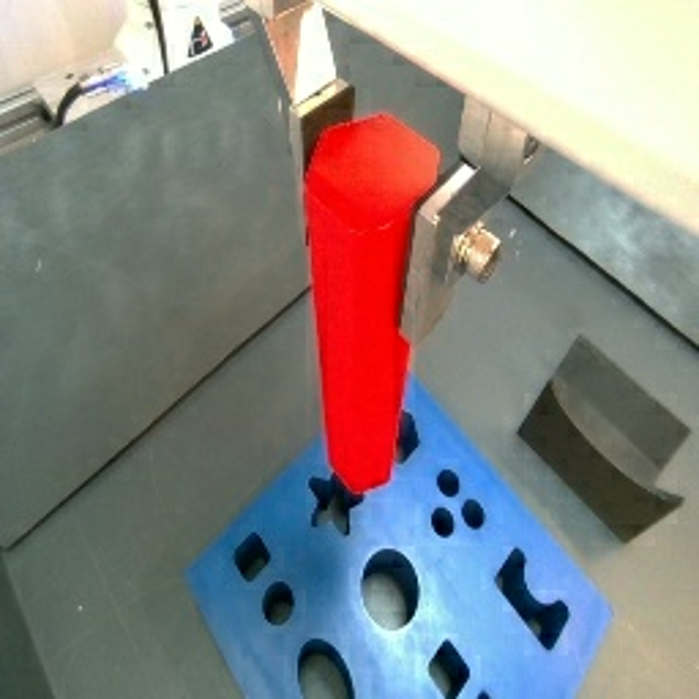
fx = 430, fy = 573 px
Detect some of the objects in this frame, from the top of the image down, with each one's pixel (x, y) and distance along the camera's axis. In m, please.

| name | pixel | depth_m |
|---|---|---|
| dark gray curved block | [591, 421] | 0.444 |
| blue shape sorting board | [498, 610] | 0.314 |

